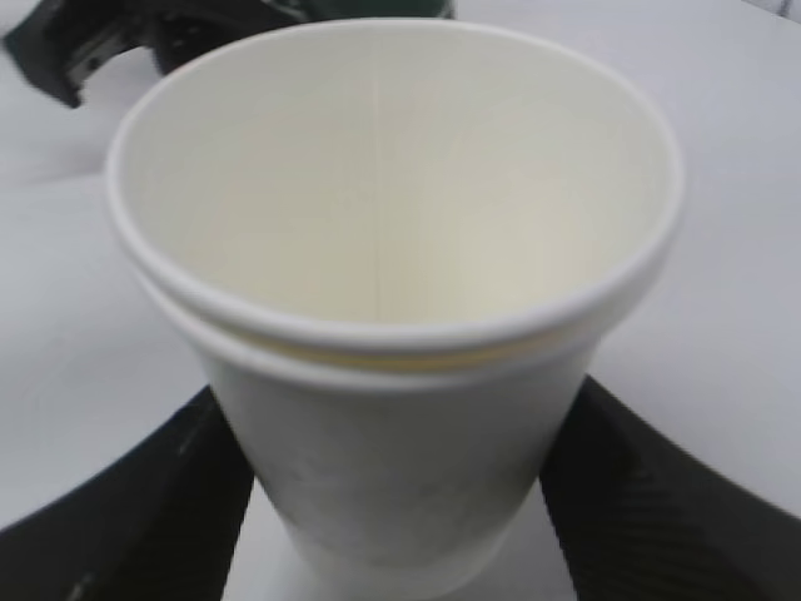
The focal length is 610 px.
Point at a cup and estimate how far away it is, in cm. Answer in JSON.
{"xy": [393, 222], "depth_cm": 12.4}
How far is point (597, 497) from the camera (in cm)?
9.2
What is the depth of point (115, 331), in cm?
20.3
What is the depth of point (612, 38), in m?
0.418
